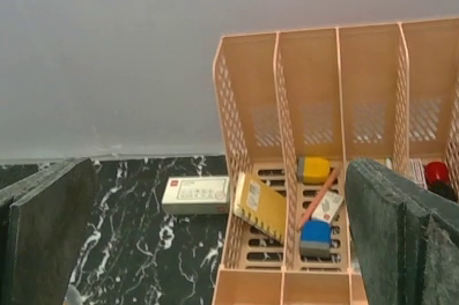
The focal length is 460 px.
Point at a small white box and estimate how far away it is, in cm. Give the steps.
Location: (189, 194)
Opposite edges: (195, 177), (195, 213)
Apparent span = 213 − 177 = 36 px
Real span ≈ 6.0 cm
Distance = focal length × real span / apparent span = 460 × 6.0 / 36 = 76.7 cm
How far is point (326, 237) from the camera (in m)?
0.65
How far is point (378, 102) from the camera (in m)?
0.68
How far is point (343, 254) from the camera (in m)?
0.64
